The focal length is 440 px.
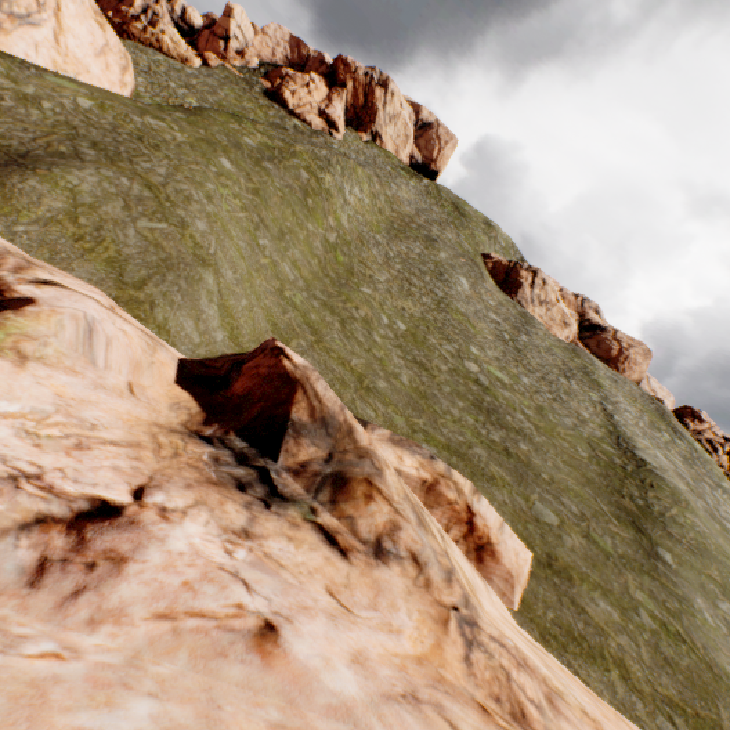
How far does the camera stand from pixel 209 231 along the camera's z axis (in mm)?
17578

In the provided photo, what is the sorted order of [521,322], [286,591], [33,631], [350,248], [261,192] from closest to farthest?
[33,631]
[286,591]
[261,192]
[350,248]
[521,322]

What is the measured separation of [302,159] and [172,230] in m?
22.2

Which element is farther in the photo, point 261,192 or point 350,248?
point 350,248

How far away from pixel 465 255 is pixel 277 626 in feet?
183

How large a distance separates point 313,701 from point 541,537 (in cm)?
1560

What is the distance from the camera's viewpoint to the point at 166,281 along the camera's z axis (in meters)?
14.1

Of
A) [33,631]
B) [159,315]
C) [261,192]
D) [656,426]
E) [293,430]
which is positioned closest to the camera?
[33,631]

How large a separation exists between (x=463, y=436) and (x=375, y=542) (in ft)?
47.0

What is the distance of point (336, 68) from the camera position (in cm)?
6810

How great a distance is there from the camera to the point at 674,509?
82.1 ft

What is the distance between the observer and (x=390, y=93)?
7039 cm

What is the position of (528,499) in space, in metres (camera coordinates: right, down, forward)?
(7.07, 5.78, 19.63)

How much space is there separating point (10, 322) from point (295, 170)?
92.6 feet

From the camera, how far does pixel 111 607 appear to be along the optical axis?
468 centimetres

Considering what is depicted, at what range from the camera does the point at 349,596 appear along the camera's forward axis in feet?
23.0

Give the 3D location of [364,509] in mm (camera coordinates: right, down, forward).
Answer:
(-23, 2867, 9004)

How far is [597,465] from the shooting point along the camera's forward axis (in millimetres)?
27123

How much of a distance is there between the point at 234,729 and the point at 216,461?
584 cm

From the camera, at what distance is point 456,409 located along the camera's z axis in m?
24.3

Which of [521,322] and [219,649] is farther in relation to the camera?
[521,322]

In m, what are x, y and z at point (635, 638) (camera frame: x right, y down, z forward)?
(8.58, 8.64, 14.72)

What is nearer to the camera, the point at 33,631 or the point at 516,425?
the point at 33,631
